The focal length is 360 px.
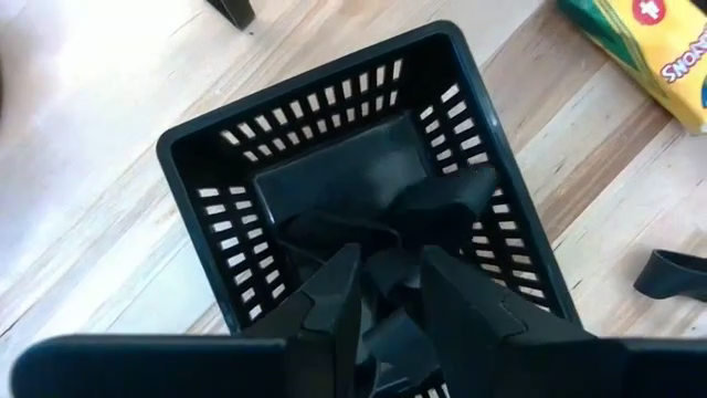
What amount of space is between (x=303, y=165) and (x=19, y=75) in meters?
0.147

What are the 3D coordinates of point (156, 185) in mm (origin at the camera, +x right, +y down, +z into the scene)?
(-99, -8, 175)

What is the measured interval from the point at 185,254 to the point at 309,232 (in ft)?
0.231

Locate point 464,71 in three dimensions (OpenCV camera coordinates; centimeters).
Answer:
(3.7, -4.5, 12.3)

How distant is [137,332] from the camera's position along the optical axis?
6.87 inches

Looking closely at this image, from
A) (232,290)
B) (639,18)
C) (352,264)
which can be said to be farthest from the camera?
(639,18)

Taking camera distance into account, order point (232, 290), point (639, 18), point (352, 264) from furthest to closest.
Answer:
point (639, 18), point (232, 290), point (352, 264)

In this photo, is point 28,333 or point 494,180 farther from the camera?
point 28,333

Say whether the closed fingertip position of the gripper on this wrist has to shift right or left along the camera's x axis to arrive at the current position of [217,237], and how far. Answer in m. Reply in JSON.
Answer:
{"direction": "left", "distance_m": 0.060}

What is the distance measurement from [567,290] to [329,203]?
0.105m

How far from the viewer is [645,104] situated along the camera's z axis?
181 millimetres

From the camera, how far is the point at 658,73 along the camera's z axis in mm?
163

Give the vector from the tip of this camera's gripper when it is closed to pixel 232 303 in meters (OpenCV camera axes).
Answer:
(-0.053, 0.016, 0.013)

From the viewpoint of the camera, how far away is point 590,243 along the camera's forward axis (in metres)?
0.180

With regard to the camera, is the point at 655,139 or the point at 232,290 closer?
the point at 232,290

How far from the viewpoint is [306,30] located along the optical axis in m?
0.178

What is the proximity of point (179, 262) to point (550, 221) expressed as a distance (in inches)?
7.34

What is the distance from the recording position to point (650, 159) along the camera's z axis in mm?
181

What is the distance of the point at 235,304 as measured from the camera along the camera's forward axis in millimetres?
125

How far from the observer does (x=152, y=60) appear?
17.6 centimetres

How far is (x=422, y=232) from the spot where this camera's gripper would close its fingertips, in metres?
0.029

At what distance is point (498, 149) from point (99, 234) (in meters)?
0.186

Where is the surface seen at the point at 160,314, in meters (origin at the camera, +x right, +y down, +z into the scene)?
(-0.096, 0.055, 0.175)

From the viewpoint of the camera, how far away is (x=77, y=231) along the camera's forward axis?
0.174m

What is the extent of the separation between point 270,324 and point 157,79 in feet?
0.539

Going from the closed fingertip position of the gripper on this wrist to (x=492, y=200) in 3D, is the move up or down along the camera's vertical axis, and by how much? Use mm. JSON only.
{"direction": "up", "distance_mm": 19}

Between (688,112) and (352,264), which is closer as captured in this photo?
(352,264)
